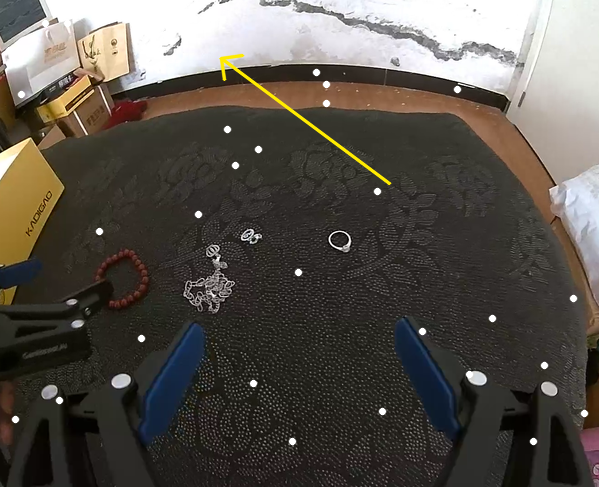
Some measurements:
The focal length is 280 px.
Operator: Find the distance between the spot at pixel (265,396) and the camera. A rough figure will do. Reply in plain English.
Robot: The estimated depth of the spot at pixel (265,396) from the camera is 173 mm.
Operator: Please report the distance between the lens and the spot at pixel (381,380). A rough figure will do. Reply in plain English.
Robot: The camera sees the spot at pixel (381,380) at a depth of 175 mm.
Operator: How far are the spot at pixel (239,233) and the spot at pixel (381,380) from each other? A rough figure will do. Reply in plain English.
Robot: Measured point to point, the spot at pixel (239,233) and the spot at pixel (381,380) are 172 mm apart.
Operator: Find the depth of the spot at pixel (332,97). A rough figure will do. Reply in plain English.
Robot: From where the picture was taken, the spot at pixel (332,97) is about 1243 mm away.
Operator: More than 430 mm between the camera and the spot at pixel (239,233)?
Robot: no
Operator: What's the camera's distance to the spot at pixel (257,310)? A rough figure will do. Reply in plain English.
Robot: The range from the camera to the spot at pixel (257,310) is 210 mm.
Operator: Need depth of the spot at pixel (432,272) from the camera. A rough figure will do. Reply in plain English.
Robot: Looking through the camera, the spot at pixel (432,272) is about 221 mm away.
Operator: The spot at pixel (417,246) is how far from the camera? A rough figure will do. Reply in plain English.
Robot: The estimated depth of the spot at pixel (417,246) from the camera is 236 mm.
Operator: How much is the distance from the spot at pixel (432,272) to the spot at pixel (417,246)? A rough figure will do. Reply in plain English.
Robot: In the real scene, the spot at pixel (432,272) and the spot at pixel (417,246) are separated by 28 mm, point to point.
